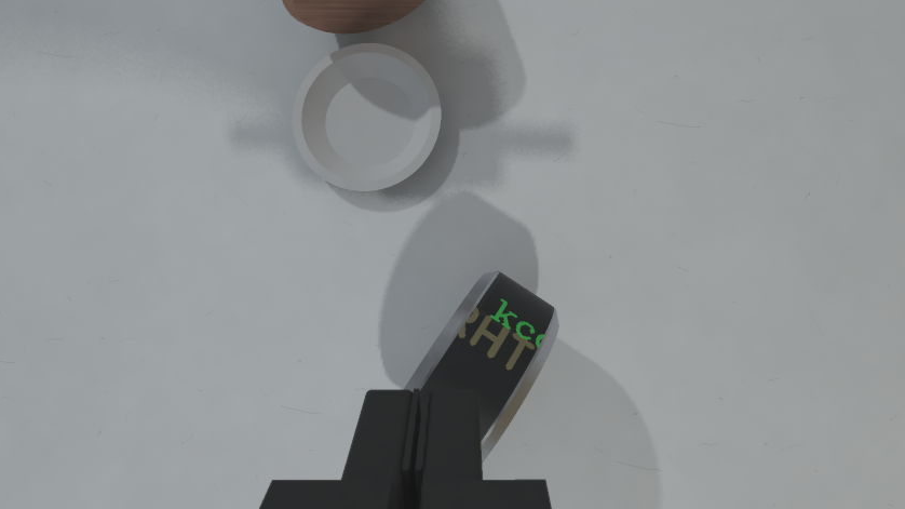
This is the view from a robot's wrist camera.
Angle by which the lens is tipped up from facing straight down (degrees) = 6
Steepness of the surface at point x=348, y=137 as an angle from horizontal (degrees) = 0
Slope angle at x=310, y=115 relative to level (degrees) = 43
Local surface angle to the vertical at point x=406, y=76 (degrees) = 47
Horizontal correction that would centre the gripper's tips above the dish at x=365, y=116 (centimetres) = 12
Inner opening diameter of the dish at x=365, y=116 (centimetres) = 6
